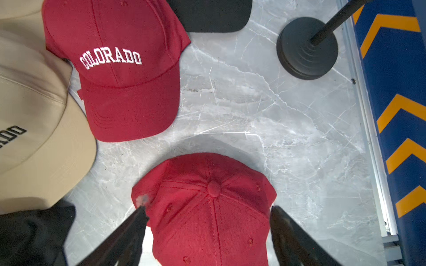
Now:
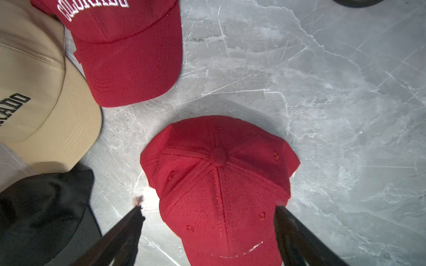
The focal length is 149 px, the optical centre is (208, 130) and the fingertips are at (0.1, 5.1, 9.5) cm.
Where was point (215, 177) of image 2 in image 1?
[211, 207]
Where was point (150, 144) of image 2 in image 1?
[145, 178]
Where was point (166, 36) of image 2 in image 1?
[167, 86]
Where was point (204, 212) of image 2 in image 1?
[201, 241]
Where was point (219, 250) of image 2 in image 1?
out of view
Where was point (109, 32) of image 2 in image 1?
[121, 80]
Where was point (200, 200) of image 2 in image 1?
[198, 229]
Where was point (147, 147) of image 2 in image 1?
[140, 181]
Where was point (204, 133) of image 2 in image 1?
[200, 168]
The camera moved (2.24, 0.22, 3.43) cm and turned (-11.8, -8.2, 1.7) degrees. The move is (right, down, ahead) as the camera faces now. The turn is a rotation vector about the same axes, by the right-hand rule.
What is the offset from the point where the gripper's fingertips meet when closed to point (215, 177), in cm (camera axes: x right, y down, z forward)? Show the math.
In image 1: (211, 207)
Lens distortion: small
Without the rotation = (211, 207) rotated by (11.8, 8.2, -1.7) degrees = (233, 172)
Shift in x = 233 − 215 = 18 px
Pixels from centre = 233 − 208 = 25 px
Depth = (focal length × move right − pixels from centre × move ahead) / shift = (149 × 2.24 − 25 × 3.43) / 18 = (333.76 − 85.75) / 18 = 248.01 / 18 = 13.8 cm
Right of the camera ≈ 0.7 cm
Down from the camera ≈ 4.1 cm
Offset = (right, down, depth) − fingertips = (0.7, 4.1, 13.8) − (0.1, 5.1, 9.5) = (0.6, -1.0, 4.3) cm
Between the fingers? no
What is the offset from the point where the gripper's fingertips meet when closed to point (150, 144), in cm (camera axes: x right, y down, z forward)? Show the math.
In image 1: (145, 178)
Lens distortion: small
Without the rotation = (145, 178) rotated by (11.8, 8.2, -1.7) degrees = (172, 146)
Shift in x = 172 − 150 = 22 px
Pixels from centre = 172 − 208 = -36 px
Depth = (focal length × move right − pixels from centre × move ahead) / shift = (149 × 2.24 − (-36) × 3.43) / 22 = (333.76 − (-123.48)) / 22 = 457.24 / 22 = 20.8 cm
Right of the camera = (x − centre x) × depth / focal length = (150 − 208) × 20.8 / 149 = -8.1 cm
Down from the camera = (y − centre y) × depth / focal length = (144 − 130) × 20.8 / 149 = 2.0 cm
Offset = (right, down, depth) − fingertips = (-8.1, 2.0, 20.8) − (0.1, 5.1, 9.5) = (-8.2, -3.1, 11.3) cm
Between the fingers? no
